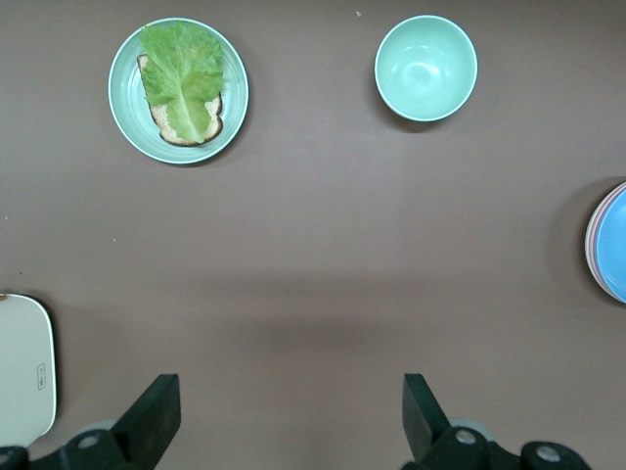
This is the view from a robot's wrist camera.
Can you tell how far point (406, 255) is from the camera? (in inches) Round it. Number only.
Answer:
23
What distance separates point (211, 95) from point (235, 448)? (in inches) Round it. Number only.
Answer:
22
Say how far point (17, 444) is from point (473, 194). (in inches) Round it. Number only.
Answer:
29
